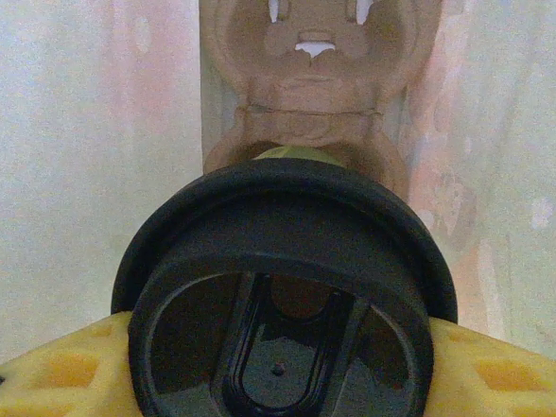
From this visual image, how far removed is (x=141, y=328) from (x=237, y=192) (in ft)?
0.111

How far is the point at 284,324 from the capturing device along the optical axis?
0.272ft

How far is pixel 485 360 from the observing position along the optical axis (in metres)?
0.070

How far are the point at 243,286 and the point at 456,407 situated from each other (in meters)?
0.048

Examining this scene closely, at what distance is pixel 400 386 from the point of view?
0.251ft

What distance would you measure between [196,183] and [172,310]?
0.027m

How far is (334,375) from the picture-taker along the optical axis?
0.083 metres

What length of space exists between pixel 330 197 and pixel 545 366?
2.06 inches

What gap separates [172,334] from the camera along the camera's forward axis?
0.077 meters

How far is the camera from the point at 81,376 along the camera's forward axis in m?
0.071

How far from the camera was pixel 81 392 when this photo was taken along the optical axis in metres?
0.064

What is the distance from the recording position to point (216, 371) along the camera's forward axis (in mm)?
84

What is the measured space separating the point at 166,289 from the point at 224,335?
19mm

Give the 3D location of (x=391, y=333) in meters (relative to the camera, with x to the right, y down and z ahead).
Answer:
(0.023, 0.025, 0.073)

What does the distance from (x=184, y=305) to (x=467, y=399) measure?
0.184 ft

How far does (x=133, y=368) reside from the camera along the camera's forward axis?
7.9cm

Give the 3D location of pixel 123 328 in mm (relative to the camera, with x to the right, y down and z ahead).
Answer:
(-35, 27, 85)

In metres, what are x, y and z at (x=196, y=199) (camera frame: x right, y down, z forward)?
(-0.018, -0.002, 0.081)
